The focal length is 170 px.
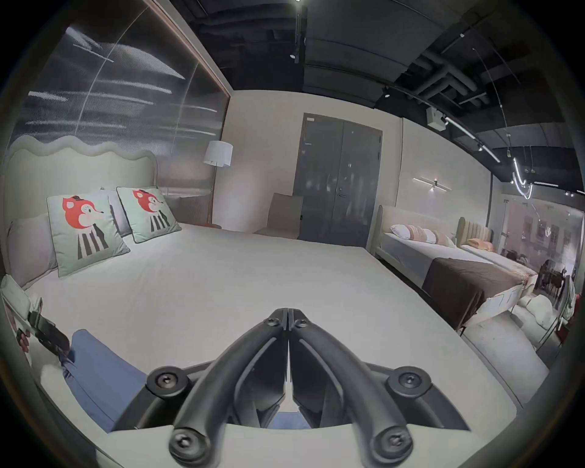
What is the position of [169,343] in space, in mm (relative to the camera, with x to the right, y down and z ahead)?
(-268, 237, 267)

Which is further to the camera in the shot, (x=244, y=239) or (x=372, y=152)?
(x=372, y=152)

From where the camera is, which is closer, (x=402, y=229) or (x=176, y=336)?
(x=176, y=336)

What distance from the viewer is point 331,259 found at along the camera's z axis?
985 mm

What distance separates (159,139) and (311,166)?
87.73 inches

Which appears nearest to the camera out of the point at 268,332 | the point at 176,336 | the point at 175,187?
the point at 268,332

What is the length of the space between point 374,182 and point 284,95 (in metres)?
2.240

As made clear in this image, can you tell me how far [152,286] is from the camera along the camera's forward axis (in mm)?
436

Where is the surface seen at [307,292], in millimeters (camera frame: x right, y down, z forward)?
(53, 206, 597)

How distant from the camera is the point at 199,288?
0.509 metres

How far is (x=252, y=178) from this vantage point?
271.1 centimetres

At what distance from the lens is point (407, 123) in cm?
243.9

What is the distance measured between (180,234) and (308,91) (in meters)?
3.038

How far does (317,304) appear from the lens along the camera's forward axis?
52.9 centimetres

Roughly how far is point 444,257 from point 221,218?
10.611ft

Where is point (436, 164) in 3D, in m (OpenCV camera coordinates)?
(2.977, -1.471, 2.582)

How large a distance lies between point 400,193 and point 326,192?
1.409 meters

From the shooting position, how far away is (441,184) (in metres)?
2.662

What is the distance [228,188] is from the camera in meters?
2.719

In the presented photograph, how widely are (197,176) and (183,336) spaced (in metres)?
2.441

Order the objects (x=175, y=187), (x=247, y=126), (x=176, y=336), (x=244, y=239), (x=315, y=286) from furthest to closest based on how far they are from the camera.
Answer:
(x=247, y=126) → (x=175, y=187) → (x=244, y=239) → (x=315, y=286) → (x=176, y=336)

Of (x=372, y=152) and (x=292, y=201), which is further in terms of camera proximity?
(x=372, y=152)

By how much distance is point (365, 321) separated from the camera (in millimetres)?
456
